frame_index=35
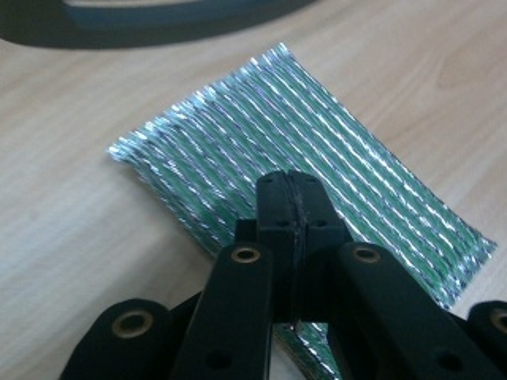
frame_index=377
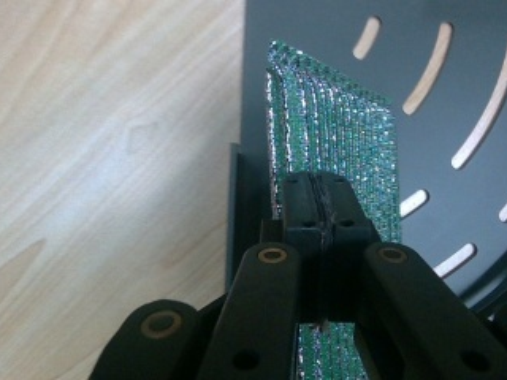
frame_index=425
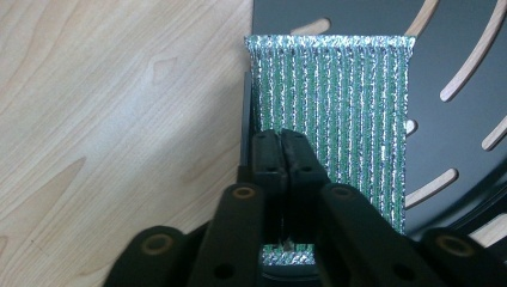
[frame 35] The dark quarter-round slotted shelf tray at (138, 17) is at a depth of fifteen centimetres.
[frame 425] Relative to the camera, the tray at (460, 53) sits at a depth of sixteen centimetres.
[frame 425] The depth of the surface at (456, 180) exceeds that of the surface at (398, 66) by four centimetres.
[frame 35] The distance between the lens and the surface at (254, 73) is sixteen centimetres.
